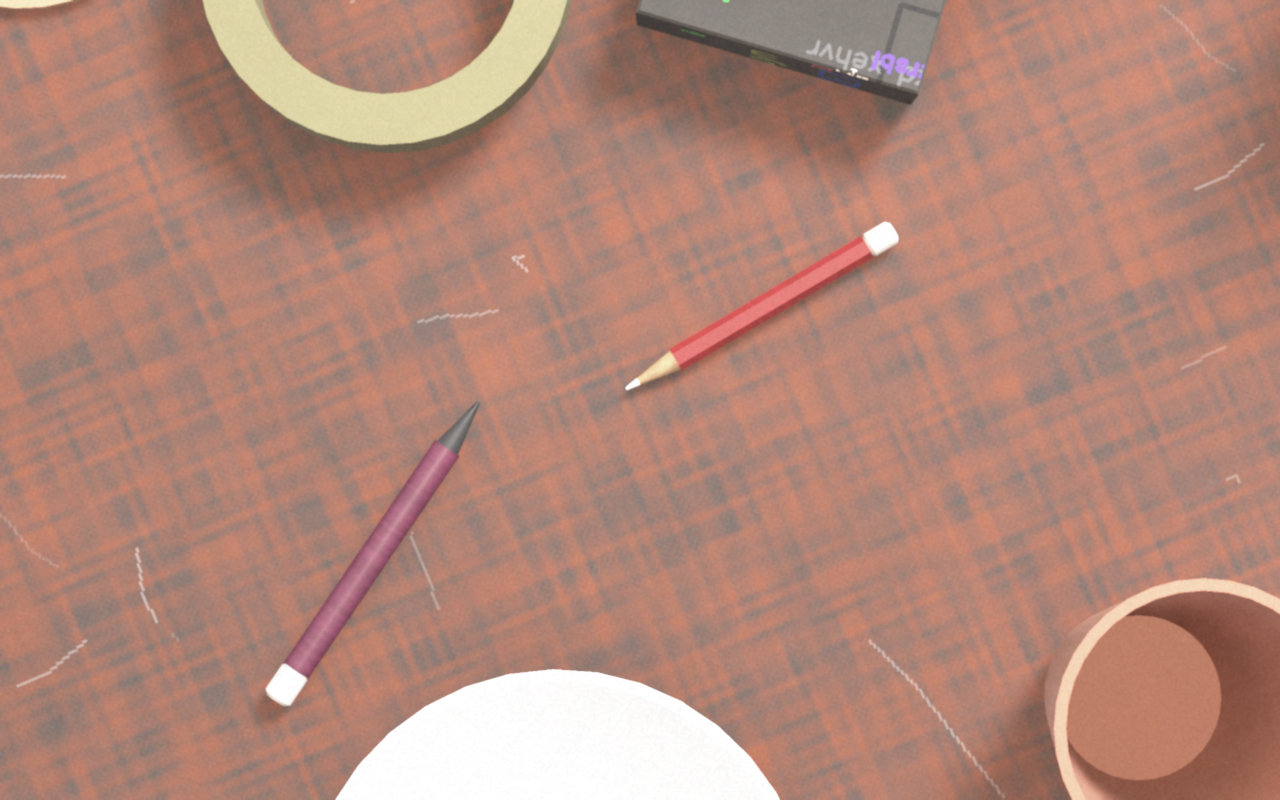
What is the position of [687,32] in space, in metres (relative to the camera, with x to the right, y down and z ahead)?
(0.013, -0.103, 0.894)

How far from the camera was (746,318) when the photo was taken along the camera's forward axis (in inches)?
35.51

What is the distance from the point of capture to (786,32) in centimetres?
88.3

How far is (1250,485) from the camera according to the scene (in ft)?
2.978

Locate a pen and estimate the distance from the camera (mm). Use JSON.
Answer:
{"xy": [369, 562], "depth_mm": 899}

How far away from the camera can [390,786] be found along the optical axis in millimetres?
888

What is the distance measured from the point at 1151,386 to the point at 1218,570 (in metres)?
0.056

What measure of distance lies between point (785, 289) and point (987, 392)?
65mm

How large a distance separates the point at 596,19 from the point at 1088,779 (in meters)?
0.254

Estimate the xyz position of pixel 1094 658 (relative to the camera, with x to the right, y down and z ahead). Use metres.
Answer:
(0.129, 0.073, 0.903)

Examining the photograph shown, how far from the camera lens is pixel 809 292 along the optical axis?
904 mm

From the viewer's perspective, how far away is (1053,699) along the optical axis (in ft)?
2.697

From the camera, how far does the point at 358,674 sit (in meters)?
0.907

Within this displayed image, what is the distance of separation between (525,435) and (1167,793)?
206 millimetres

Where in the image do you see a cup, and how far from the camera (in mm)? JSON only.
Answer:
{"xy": [1171, 696], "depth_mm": 902}

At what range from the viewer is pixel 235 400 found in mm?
908
